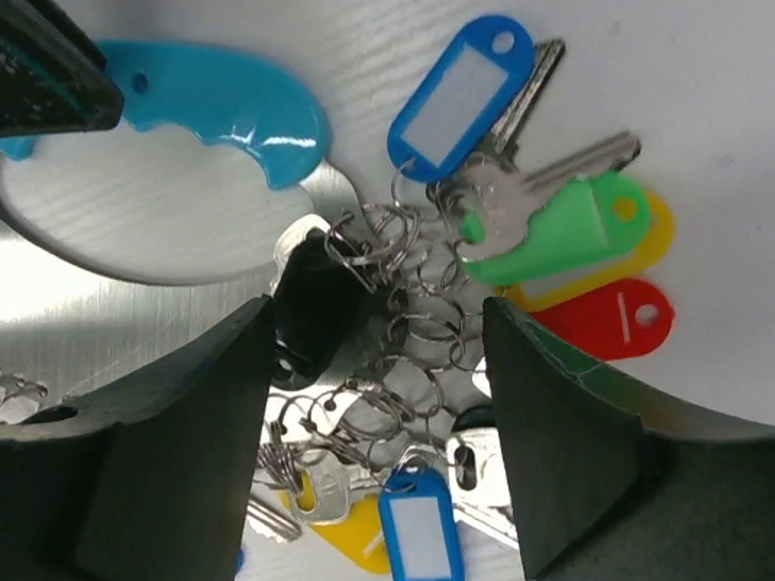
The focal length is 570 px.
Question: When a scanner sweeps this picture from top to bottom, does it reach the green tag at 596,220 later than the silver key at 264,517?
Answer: no

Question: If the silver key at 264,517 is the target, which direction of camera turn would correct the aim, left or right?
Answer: left

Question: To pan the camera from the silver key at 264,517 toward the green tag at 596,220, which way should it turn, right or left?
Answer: right

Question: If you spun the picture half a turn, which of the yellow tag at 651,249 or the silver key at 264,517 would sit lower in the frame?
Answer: the yellow tag

